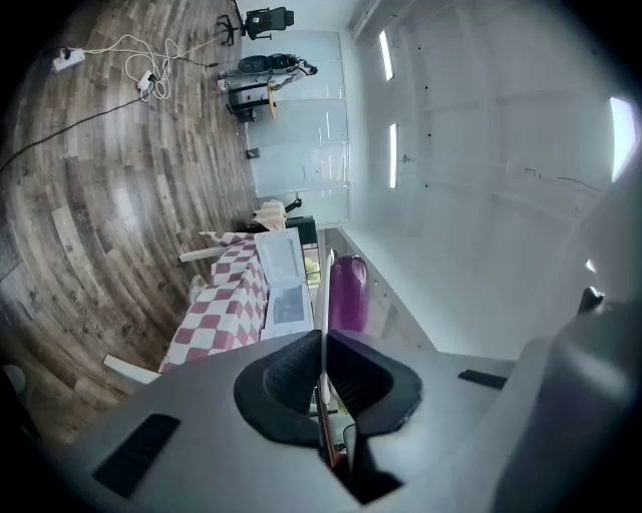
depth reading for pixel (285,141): 10 feet.
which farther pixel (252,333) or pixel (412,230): Pixel (412,230).
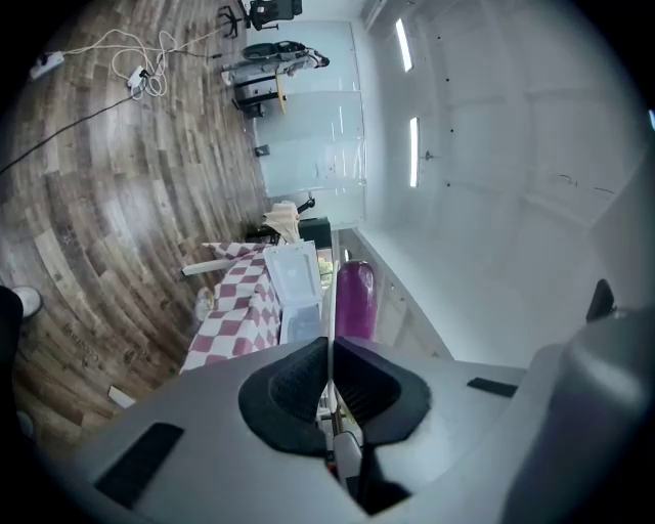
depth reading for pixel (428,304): 6 feet.
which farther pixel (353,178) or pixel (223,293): Pixel (353,178).
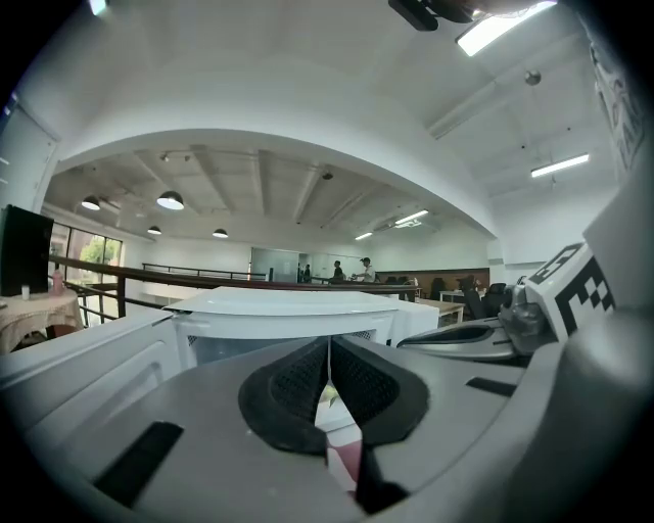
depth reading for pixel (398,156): 5 feet.
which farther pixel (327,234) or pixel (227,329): Pixel (327,234).
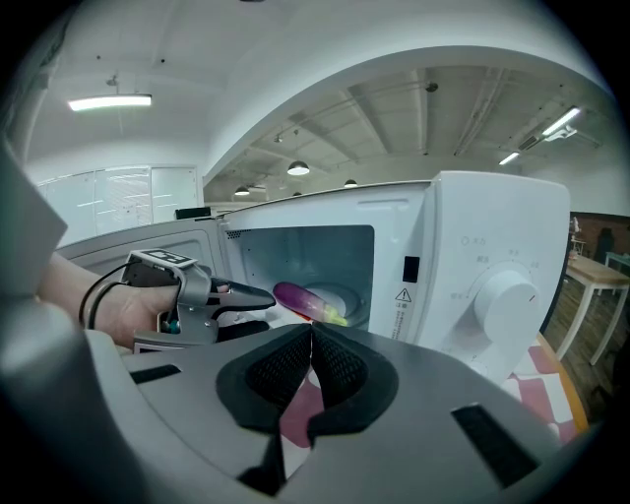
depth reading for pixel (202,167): 8 feet.
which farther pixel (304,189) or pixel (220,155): Pixel (304,189).
